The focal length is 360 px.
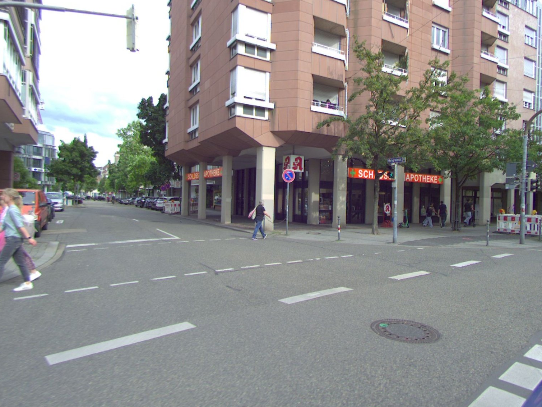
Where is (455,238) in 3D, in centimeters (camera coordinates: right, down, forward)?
(850, 155, 1640)

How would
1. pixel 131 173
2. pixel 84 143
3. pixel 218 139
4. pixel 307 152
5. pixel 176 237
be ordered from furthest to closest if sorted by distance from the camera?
pixel 131 173 > pixel 84 143 > pixel 307 152 > pixel 218 139 > pixel 176 237

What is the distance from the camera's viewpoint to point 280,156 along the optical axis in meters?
25.5

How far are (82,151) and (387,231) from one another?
45085 mm

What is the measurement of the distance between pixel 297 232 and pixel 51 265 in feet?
36.7

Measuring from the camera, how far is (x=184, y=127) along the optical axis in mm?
25871

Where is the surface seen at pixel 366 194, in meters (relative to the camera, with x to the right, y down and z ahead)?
(6.85, -0.62, 25.38)

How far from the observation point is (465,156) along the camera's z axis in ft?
59.1

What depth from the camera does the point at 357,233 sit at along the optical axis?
17.2 metres

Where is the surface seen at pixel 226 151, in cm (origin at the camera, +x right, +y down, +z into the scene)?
(-278, -313, 2232)

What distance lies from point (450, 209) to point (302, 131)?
556 inches

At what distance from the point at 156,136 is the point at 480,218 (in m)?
29.7

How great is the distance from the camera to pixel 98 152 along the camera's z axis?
52.6 meters

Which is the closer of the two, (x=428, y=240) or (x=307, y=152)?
(x=428, y=240)

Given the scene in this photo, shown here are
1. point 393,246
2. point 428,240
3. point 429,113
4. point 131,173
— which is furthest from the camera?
point 131,173

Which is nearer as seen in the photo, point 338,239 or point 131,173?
point 338,239

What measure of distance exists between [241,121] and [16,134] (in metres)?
14.6

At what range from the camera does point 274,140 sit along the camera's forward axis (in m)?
18.4

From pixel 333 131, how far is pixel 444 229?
30.6 feet

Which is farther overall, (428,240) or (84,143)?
(84,143)

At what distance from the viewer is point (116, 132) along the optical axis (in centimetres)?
5733

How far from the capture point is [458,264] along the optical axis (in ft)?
30.5

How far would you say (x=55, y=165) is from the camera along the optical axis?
4850 cm
